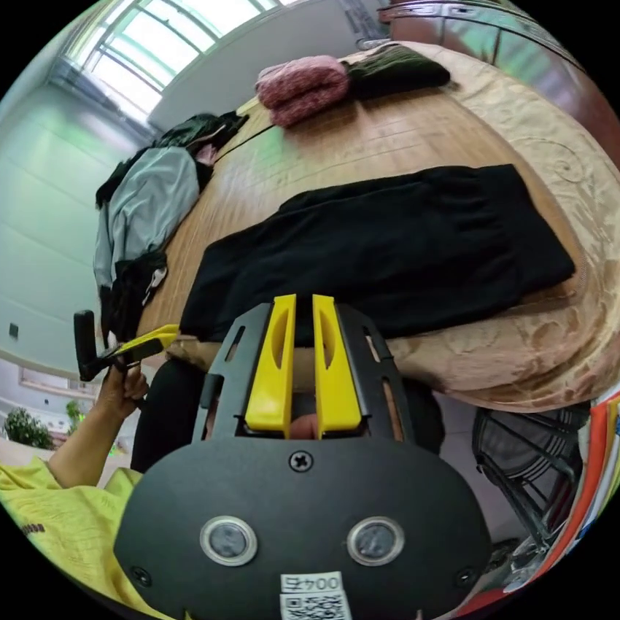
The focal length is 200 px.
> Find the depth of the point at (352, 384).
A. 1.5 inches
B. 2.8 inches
B
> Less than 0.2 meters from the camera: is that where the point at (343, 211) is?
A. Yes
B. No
B
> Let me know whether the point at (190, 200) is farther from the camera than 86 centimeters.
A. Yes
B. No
B
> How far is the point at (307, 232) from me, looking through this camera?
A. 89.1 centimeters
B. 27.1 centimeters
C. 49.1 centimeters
B
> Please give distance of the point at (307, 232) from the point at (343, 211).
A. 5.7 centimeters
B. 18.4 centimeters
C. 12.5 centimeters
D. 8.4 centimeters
A
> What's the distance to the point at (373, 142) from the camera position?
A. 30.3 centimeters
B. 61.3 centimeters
A
